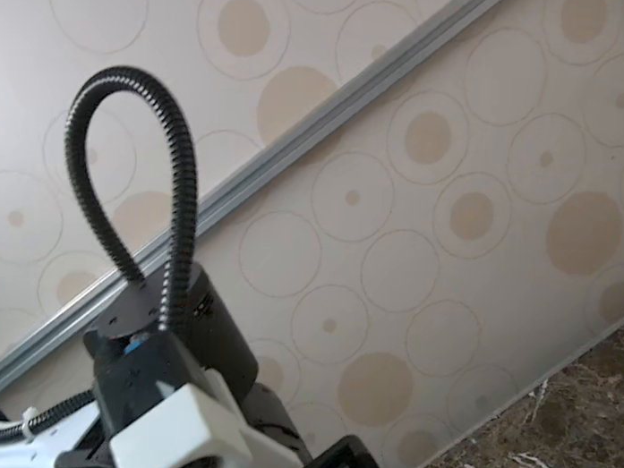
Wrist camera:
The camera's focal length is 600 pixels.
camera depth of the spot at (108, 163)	71.1 cm
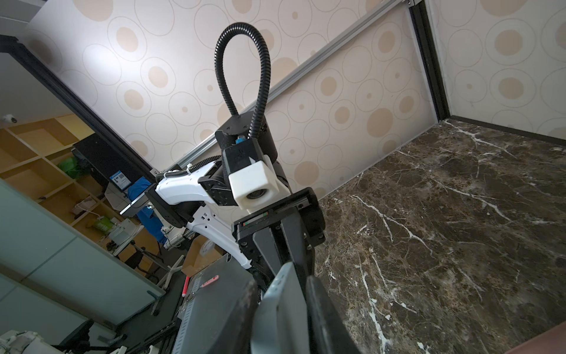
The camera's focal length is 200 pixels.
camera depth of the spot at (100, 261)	205.0 cm
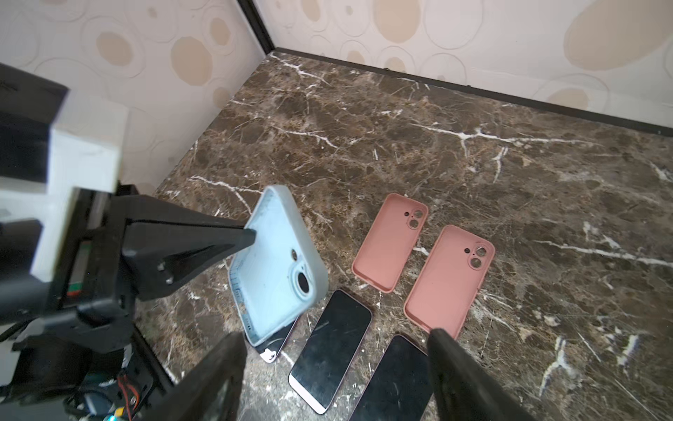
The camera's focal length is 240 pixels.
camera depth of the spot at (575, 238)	32.5 cm
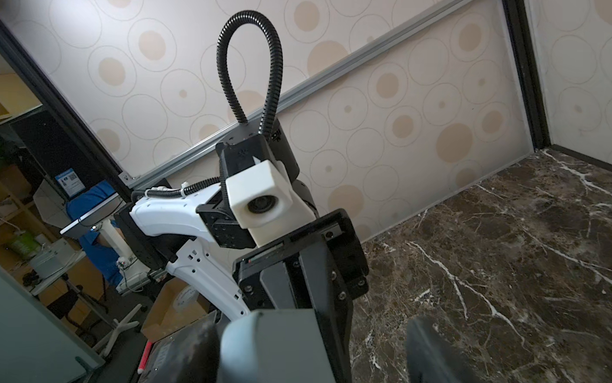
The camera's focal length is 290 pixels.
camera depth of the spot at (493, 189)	72.2 cm
